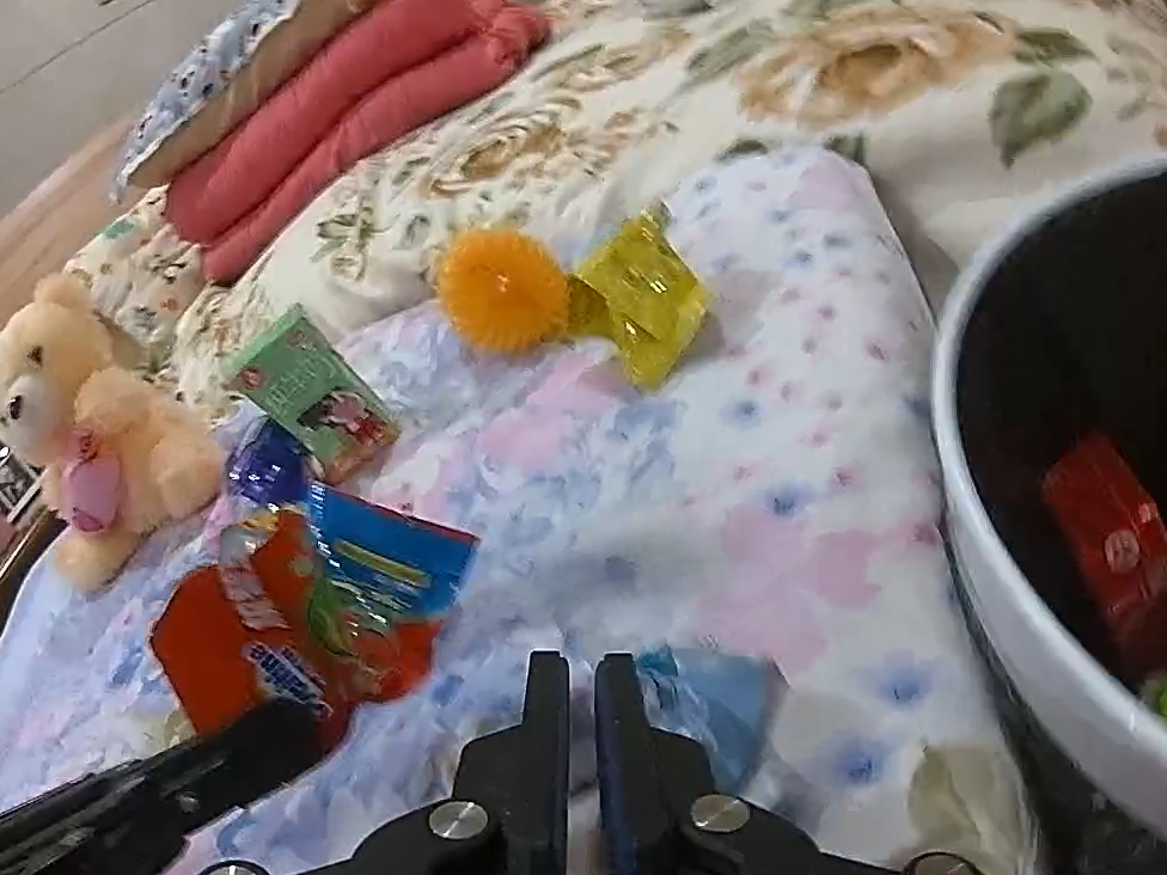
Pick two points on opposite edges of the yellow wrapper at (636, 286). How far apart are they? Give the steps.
Real size ≈ 5.0 cm
Endpoints: (593, 251), (695, 333)
Size in pixels = √((695 − 593)² + (333 − 251)²) = 131 px
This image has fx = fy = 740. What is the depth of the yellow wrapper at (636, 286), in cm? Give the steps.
Depth = focal length × real size / size in pixels = 740 × 5.0 / 131 = 28.2 cm
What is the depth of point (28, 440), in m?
0.428
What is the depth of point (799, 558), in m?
0.186
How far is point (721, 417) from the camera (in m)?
0.247
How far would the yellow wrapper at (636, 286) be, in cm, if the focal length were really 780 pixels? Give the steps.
Depth = focal length × real size / size in pixels = 780 × 5.0 / 131 = 29.8 cm
